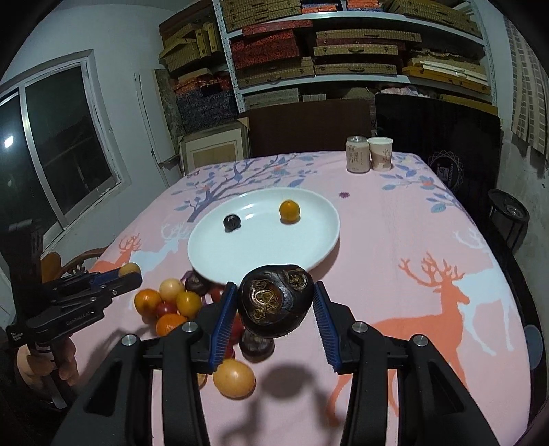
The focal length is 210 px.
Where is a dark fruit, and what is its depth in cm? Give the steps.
Position in the image: (275, 297)
Opposite edges: (238, 301), (311, 301)
Size in the image = 311 - 238 = 73 px
Physical size ≈ 4.0 cm
Depth = focal length × physical size / size in the image = 210 × 4.0 / 73 = 11.5 cm
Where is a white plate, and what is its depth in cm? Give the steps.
Position in the image: (222, 256)
Opposite edges: (188, 249), (339, 219)
Size in the image = √((339 - 188)² + (249 - 219)²) = 154 px
Physical size ≈ 25.3 cm
Depth = focal length × physical size / size in the image = 210 × 25.3 / 154 = 34.5 cm
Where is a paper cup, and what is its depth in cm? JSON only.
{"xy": [380, 144], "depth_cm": 46.1}
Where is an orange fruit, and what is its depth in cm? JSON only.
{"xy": [168, 321], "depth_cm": 22.1}
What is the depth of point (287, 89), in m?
1.185
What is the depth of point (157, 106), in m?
1.284
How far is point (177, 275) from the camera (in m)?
0.339
